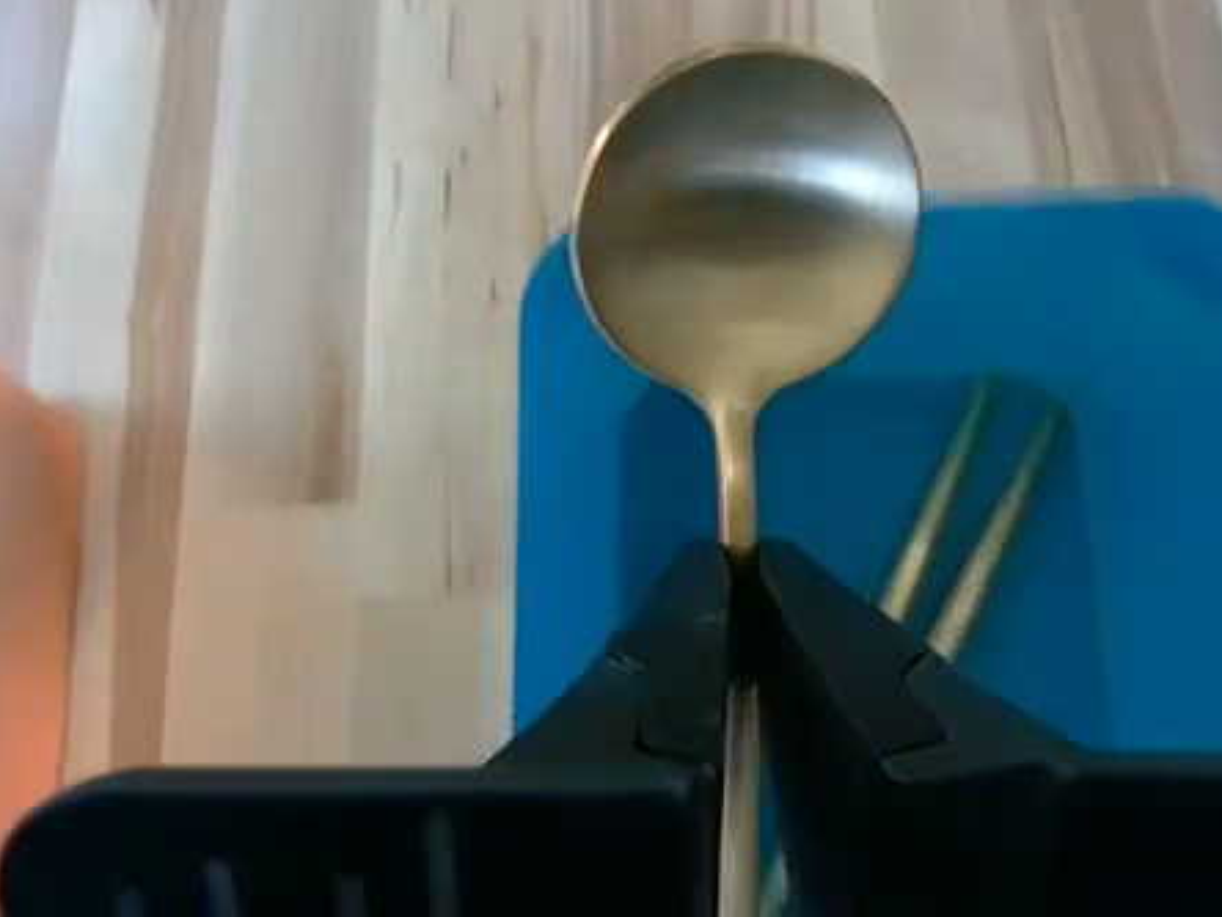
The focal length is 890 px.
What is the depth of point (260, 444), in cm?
21.6
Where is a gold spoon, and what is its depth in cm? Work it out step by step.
Position in the image: (747, 224)
Edge pixels: (578, 193), (852, 347)
Apparent span = sqrt((852 - 578)^2 + (347 - 193)^2) = 314 px
Physical span: about 3.6 cm
Distance from the camera = focal length * physical span / apparent span = 890 * 3.6 / 314 = 10.2 cm
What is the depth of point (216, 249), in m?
0.228
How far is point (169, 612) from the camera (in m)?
0.208
